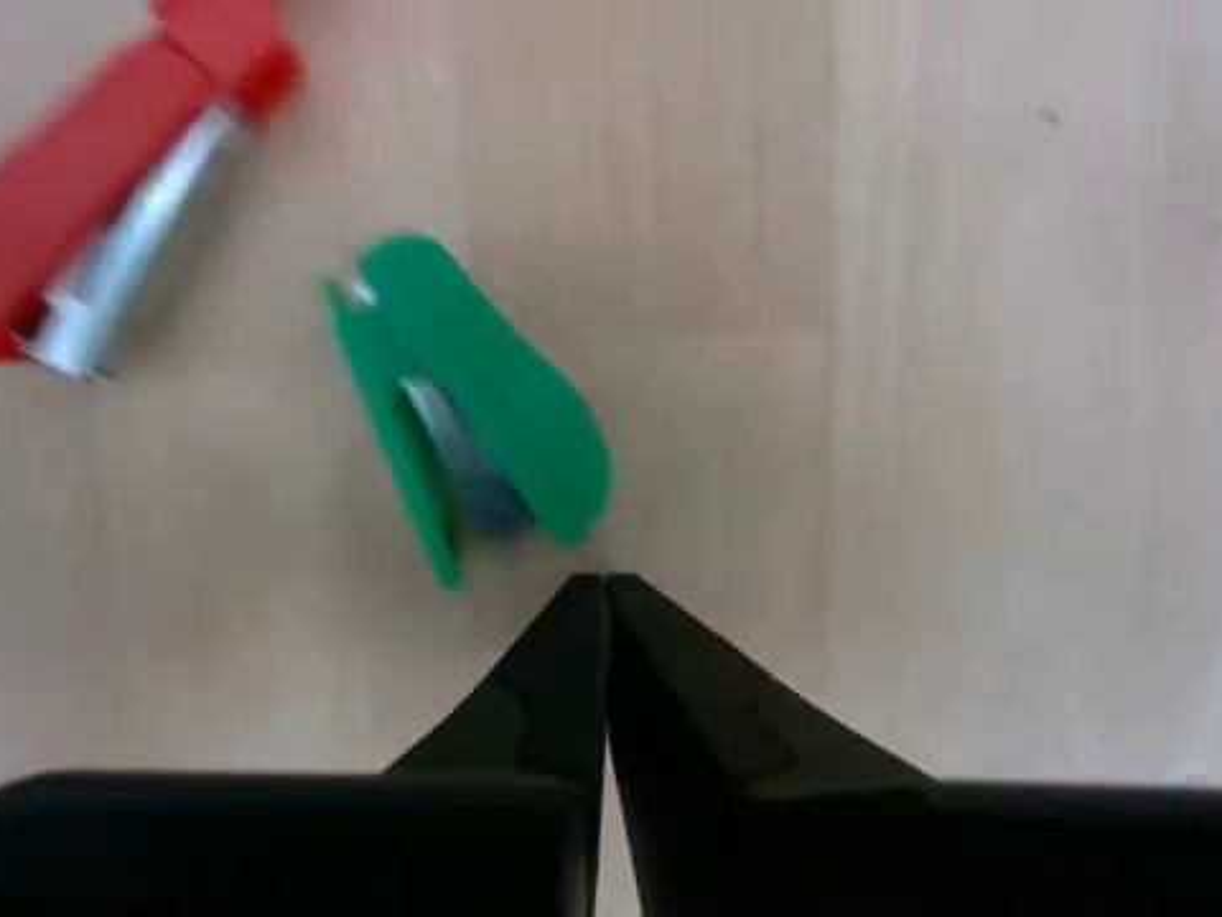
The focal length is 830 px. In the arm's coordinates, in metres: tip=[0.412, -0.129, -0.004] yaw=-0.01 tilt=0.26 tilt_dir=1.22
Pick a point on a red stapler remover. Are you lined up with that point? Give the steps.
Red stapler remover: at (52, 233)
Spot straight below the gripper: (596, 608)
Gap right in the image ≈ -0.062 m
Gap up in the image ≈ 0.046 m
Image right, in the arm's axes = (cos(yaw), sin(yaw)) = (cos(-0.01), sin(-0.01)) = (1.000, -0.010)
Image up, in the arm's axes = (-sin(yaw), cos(yaw)) = (0.010, 1.000)
Move = gap right · image right + gap up · image up = -0.062 · (1.000, -0.010) + 0.046 · (0.010, 1.000) = (-0.062, 0.047) m
Target = tip + move = (0.412, -0.129) + (-0.062, 0.047) = (0.350, -0.082) m
Length of the move = √((-0.062)² + 0.047²) = 0.078 m
Lined up (within 0.02 m)? 0.078 ≥ 0.02, so no
